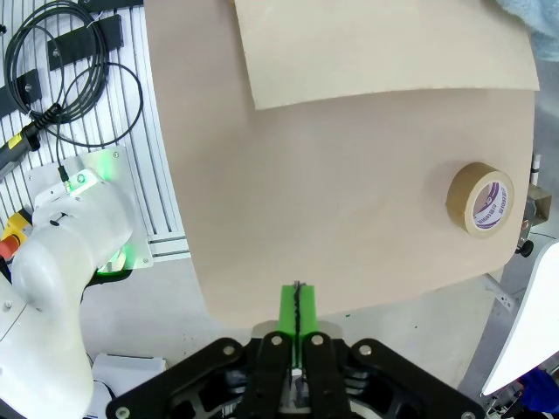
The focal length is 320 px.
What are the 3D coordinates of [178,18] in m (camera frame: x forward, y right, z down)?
(0.302, -0.120, -0.235)

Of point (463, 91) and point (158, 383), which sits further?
point (463, 91)

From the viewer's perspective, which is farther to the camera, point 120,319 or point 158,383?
point 120,319

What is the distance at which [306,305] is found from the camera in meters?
0.124

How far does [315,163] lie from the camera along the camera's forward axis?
392 mm

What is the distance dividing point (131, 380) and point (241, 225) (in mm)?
1598

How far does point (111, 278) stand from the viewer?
54.7 cm

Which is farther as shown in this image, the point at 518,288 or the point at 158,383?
the point at 518,288

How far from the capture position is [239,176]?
1.271 ft

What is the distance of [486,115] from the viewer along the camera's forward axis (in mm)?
390

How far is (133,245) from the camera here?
542 millimetres

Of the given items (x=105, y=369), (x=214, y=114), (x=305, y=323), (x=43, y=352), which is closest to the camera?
(x=305, y=323)

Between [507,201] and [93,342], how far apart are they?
2.043 m

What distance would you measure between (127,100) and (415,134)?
45.5 centimetres

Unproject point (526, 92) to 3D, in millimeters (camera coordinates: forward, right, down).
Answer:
(378, 416, -213)

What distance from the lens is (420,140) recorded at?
0.394 meters

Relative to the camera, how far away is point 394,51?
242 millimetres

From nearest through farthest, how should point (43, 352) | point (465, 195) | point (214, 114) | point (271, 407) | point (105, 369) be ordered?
point (271, 407) < point (43, 352) < point (214, 114) < point (465, 195) < point (105, 369)

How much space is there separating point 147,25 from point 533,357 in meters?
1.345

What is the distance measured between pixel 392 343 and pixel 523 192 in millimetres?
1651

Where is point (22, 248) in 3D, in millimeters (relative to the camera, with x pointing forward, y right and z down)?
(298, -327, 39)

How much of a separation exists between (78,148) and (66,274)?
0.883 feet

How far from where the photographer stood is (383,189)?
1.368 ft
